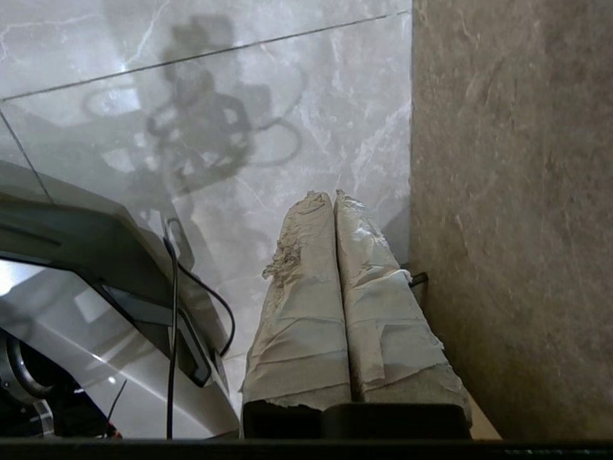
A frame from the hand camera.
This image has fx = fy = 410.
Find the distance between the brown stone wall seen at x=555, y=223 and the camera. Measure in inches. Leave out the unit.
17.7
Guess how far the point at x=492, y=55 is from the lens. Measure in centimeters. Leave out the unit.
46.6
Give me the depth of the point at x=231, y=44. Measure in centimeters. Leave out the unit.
52.7
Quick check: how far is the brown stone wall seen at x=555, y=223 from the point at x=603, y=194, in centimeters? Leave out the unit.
7.0
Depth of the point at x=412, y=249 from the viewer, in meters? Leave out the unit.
0.822
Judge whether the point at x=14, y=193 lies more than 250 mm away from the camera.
Yes
